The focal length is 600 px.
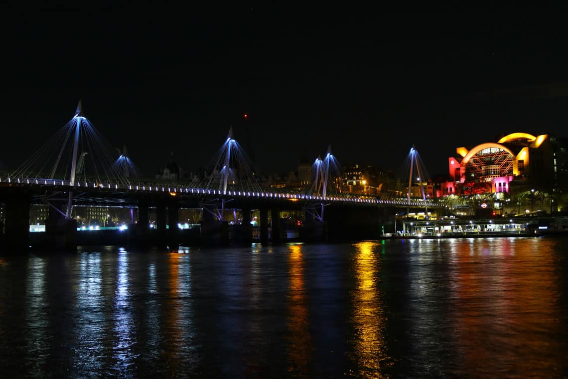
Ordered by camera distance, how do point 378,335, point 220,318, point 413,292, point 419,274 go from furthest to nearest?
point 419,274 → point 413,292 → point 220,318 → point 378,335

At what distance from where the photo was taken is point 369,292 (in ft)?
89.0

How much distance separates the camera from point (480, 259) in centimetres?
4925

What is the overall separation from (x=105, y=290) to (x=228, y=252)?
46761 millimetres

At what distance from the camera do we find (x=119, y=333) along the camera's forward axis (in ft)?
58.6

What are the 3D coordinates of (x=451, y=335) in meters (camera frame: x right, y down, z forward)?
(4.62, 4.02, 16.52)

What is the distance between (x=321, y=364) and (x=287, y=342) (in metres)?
2.62

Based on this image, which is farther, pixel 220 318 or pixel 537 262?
pixel 537 262

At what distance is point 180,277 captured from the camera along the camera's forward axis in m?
37.7

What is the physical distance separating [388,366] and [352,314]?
23.7ft

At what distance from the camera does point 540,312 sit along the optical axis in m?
19.9

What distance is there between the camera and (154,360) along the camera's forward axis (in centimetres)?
1432

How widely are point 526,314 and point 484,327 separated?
3.04 meters

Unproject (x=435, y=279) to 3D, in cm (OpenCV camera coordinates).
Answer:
(830, 494, 3291)

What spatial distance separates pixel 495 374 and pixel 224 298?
1541 cm

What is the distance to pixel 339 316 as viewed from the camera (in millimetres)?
20125

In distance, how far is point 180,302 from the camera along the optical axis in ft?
81.2

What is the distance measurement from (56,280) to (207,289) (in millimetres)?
12273

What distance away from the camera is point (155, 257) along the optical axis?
2576 inches

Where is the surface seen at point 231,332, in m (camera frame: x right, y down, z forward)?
(-1.53, 4.21, 17.62)

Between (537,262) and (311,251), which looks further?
(311,251)

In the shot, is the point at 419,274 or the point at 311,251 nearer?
the point at 419,274

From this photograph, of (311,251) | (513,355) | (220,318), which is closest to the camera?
(513,355)
